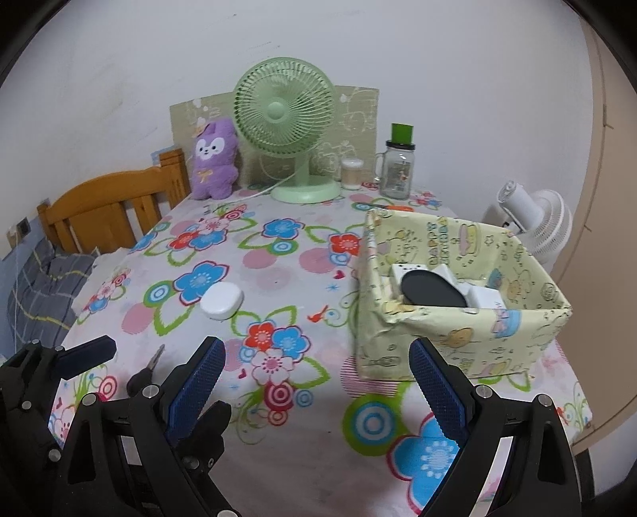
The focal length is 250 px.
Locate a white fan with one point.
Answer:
(534, 223)

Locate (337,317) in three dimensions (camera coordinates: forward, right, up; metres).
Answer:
(0.267, 0.023, -0.050)

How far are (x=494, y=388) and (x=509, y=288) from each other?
0.119 meters

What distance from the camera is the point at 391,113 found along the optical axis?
54.7cm

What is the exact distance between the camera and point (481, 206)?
70.0cm

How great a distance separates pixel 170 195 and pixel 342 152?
52.6 centimetres

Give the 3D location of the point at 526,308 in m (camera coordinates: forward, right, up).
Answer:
(0.189, 0.225, -0.038)

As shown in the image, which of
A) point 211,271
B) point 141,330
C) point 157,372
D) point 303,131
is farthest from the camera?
point 303,131

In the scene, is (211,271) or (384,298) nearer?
(384,298)

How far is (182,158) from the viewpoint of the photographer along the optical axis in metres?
0.591

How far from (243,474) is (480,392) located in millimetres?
174

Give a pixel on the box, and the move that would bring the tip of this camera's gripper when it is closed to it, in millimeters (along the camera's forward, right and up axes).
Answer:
[458, 338], offset (12, 94, -8)

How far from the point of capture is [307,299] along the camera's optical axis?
0.291 m

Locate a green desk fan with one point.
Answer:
(285, 127)

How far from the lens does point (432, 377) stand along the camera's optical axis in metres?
0.084

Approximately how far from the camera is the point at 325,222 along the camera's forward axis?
45.2cm

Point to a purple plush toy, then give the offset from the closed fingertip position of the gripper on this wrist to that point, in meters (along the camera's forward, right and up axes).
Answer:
[213, 159], offset (0.400, -0.259, 0.320)

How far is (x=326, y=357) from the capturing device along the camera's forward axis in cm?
22.6

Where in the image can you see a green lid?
(402, 134)

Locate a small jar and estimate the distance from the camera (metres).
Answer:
(351,174), 0.588 metres

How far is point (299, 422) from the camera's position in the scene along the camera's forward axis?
0.570ft

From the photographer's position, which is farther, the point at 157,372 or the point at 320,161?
the point at 320,161

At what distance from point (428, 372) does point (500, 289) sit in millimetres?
241
